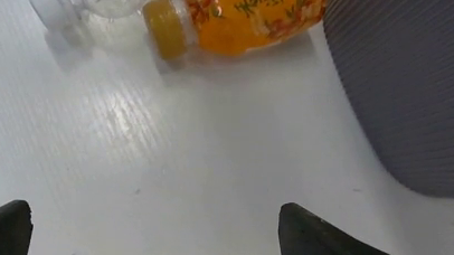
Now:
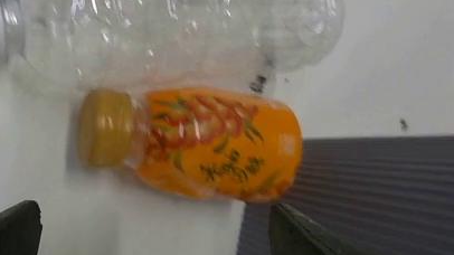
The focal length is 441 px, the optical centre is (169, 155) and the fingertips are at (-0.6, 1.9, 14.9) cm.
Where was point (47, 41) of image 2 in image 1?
out of view
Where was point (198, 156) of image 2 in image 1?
out of view
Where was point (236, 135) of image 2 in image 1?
out of view
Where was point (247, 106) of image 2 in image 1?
out of view
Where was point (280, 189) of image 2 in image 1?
out of view
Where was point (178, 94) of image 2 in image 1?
out of view
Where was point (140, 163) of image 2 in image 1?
[197, 35]
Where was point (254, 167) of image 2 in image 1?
out of view
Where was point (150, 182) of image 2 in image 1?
[216, 47]
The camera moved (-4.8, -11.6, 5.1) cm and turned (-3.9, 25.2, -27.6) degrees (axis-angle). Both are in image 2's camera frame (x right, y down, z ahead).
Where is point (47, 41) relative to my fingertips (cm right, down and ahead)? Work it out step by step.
Match in image 1: out of view, so can't triangulate
Depth ≈ 19.1 cm
Right of the camera = (x - centre x) * depth / focal length = (47 - 169) * 19.1 / 441 = -5.3 cm
Down from the camera = (y - centre y) * depth / focal length = (41 - 155) * 19.1 / 441 = -4.9 cm
Offset = (right, down, depth) - fingertips = (-5.3, -4.9, 19.1) - (-0.6, 1.9, 14.9) = (-4.7, -6.8, 4.2) cm
Between the fingers? no
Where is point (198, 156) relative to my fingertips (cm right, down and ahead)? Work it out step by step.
Match in image 1: out of view, so can't triangulate
Depth ≈ 21.8 cm
Right of the camera = (x - centre x) * depth / focal length = (198 - 169) * 21.8 / 441 = 1.4 cm
Down from the camera = (y - centre y) * depth / focal length = (156 - 155) * 21.8 / 441 = 0.0 cm
Offset = (right, down, depth) - fingertips = (1.4, 0.0, 21.8) - (-0.6, 1.9, 14.9) = (2.0, -1.9, 6.9) cm
Between the fingers? no
